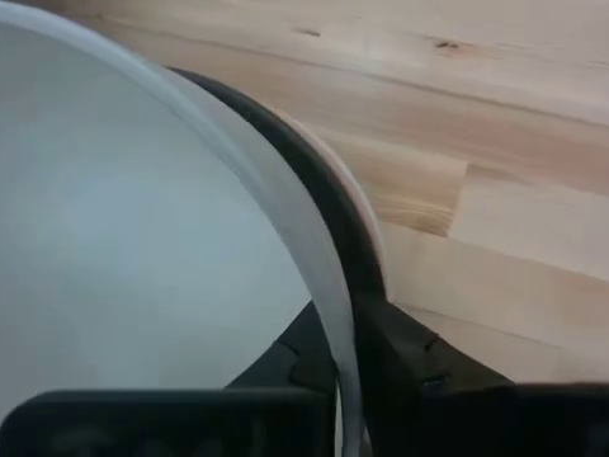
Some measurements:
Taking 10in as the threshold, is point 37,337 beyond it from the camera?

nope

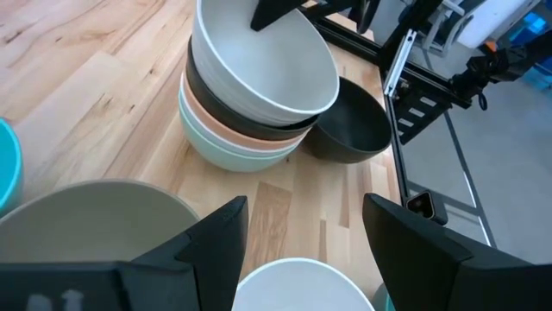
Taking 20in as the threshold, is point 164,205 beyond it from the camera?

nope

